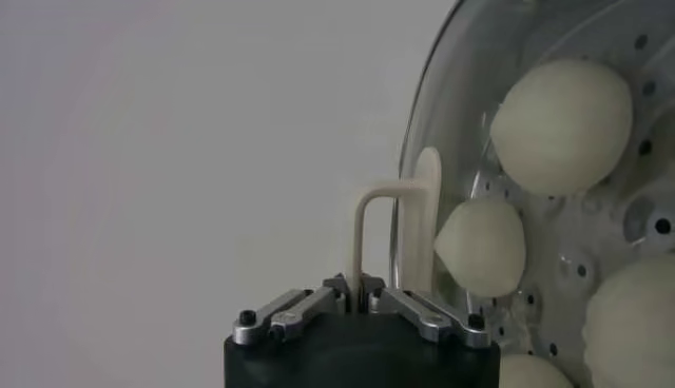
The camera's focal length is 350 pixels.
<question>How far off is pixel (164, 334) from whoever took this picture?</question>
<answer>Approximately 51.7 cm.</answer>
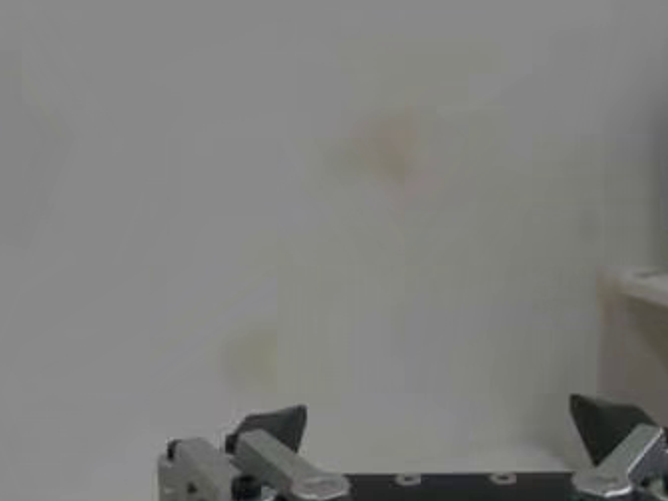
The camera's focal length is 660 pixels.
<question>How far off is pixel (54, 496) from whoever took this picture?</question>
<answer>Approximately 62.0 cm.</answer>
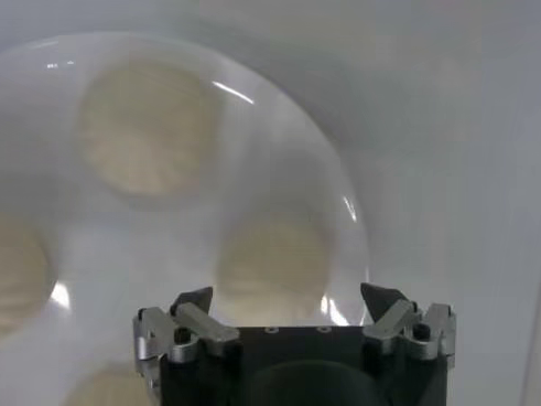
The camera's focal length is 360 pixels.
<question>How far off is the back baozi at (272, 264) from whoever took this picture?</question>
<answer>Approximately 26.4 cm.</answer>
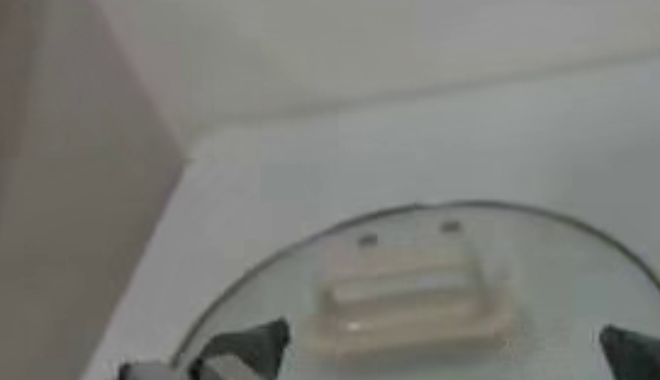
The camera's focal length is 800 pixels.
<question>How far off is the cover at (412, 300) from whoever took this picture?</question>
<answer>Approximately 41.4 cm.</answer>
